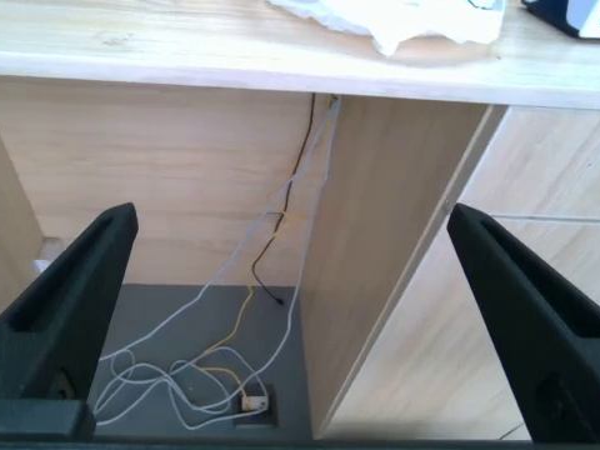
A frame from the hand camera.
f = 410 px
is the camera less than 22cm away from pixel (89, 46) No
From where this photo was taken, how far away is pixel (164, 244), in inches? 45.5in
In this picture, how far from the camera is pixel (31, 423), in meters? 0.060m
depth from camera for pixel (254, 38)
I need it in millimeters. 367mm
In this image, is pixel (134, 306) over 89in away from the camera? No
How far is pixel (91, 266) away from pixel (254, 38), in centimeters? 32.3cm
